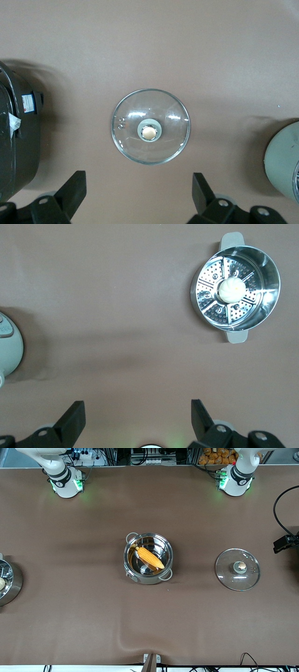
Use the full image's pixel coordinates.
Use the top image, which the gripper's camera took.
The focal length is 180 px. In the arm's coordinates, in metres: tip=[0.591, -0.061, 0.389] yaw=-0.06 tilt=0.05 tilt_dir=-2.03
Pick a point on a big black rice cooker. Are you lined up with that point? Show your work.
Big black rice cooker: at (16, 145)
Where the gripper would land: (149, 119)
Offset right in the image ≈ -0.315 m
Offset up in the image ≈ -0.040 m
Image right, in the arm's axes = (cos(yaw), sin(yaw)) = (cos(-0.06), sin(-0.06)) = (0.998, -0.060)
Image up, in the arm's axes = (-sin(yaw), cos(yaw)) = (0.060, 0.998)
Move = offset right × image right + offset up × image up = -0.315 × (0.998, -0.060) + (-0.040) × (0.060, 0.998) = (-0.317, -0.021) m
Target = tip + move = (0.591, -0.061) + (-0.317, -0.021) = (0.274, -0.082) m
Distance to move = √((-0.317)² + (-0.021)²) = 0.318 m
Lined up (within 0.02 m)? 0.318 ≥ 0.02, so no
